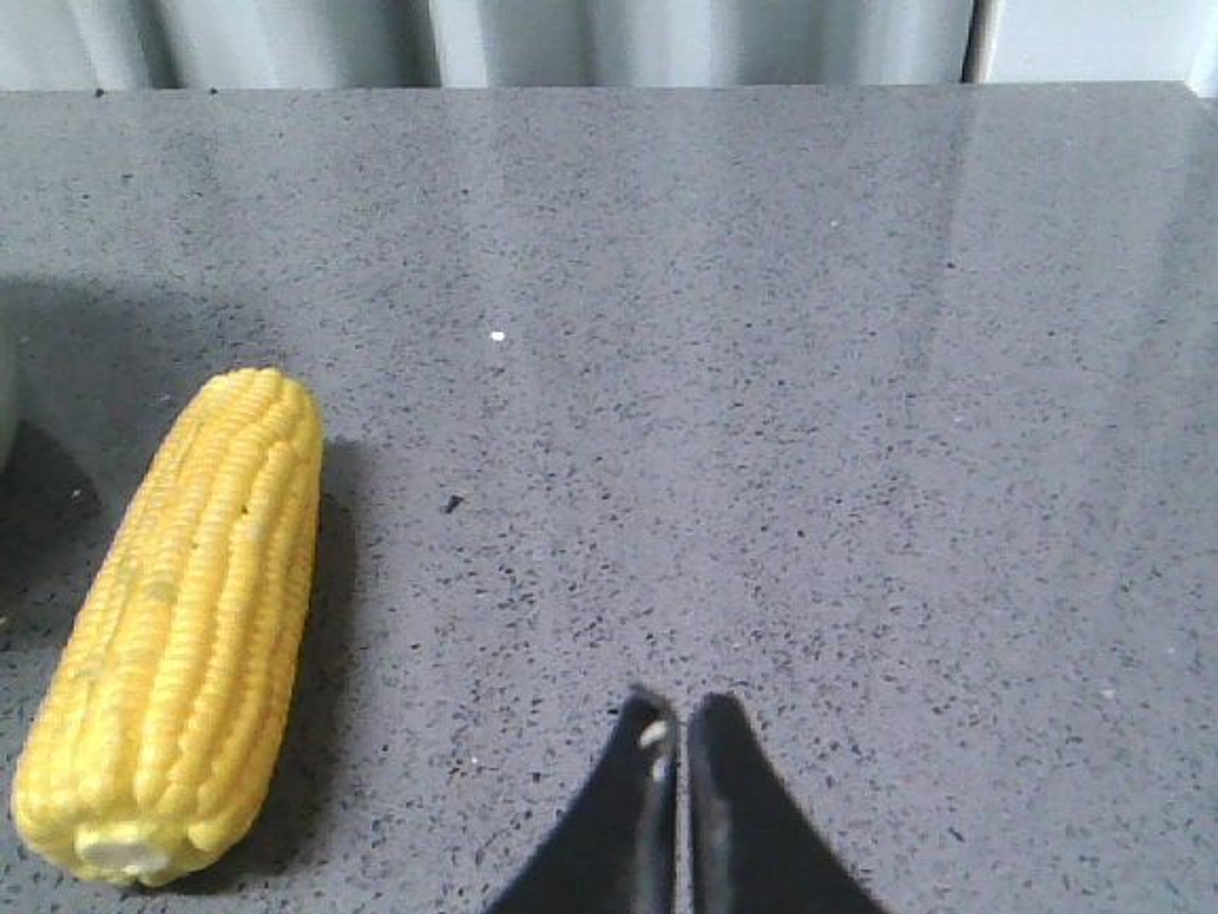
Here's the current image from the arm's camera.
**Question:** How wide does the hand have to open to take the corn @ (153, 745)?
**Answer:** 5.0 centimetres

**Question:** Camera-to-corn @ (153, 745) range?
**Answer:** 21.6 centimetres

